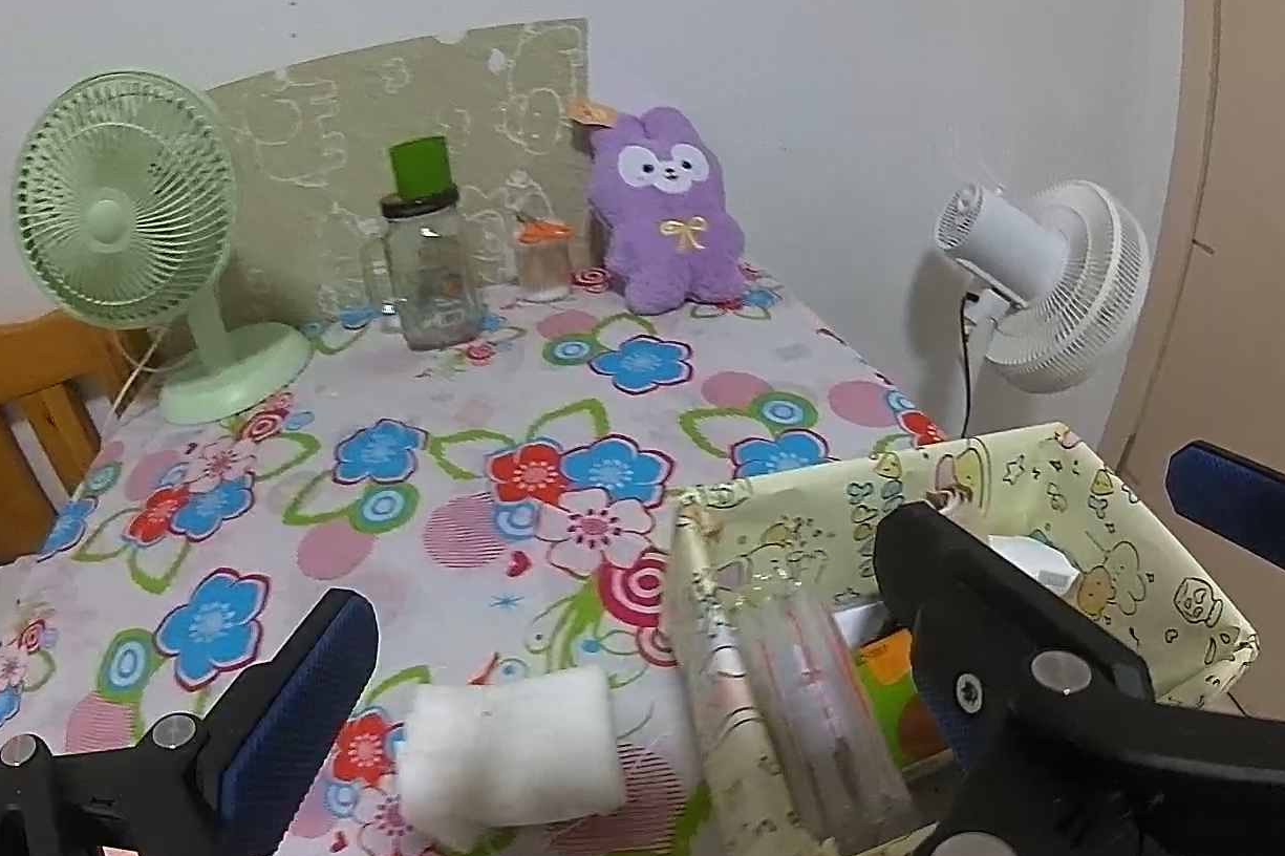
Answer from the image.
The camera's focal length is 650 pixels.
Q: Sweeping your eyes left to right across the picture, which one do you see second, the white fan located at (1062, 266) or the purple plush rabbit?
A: The white fan.
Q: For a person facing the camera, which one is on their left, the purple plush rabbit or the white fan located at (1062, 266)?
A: The white fan.
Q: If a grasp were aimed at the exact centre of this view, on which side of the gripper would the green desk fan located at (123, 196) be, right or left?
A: Left.
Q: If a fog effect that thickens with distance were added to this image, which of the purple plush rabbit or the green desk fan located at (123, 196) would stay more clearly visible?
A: The green desk fan.
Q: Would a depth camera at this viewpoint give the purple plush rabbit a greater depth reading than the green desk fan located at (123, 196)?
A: Yes.
